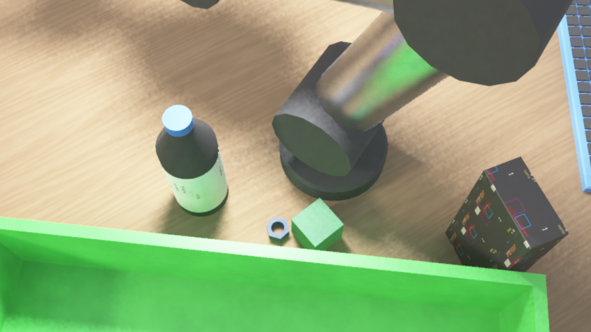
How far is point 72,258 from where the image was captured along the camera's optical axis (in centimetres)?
73.2

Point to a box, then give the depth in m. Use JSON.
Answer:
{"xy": [505, 221], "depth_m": 0.611}

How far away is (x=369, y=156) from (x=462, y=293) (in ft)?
0.670

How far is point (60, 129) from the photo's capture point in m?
0.846

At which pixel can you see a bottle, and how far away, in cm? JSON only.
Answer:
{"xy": [191, 162], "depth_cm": 66.7}

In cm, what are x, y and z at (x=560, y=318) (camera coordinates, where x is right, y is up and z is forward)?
(31.0, -17.8, 73.3)

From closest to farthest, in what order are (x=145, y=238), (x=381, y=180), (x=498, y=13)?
(x=498, y=13) < (x=145, y=238) < (x=381, y=180)

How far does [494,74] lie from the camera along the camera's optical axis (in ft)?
1.440

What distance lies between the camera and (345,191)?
77.1 centimetres

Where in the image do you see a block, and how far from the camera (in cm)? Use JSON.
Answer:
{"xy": [317, 226], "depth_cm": 73.7}

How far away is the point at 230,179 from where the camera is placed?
0.813 meters

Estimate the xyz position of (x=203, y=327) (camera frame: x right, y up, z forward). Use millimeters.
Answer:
(-106, -188, 727)

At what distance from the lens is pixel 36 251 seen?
722mm

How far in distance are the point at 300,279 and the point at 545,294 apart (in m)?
0.256

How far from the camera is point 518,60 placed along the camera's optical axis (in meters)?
0.415

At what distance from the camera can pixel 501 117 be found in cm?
85.2

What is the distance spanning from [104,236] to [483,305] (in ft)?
1.402

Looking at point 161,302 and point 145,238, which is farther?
point 161,302

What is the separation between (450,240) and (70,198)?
48.3cm

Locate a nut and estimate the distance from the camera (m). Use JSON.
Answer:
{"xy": [275, 223], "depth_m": 0.778}

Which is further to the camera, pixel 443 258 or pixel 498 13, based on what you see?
pixel 443 258
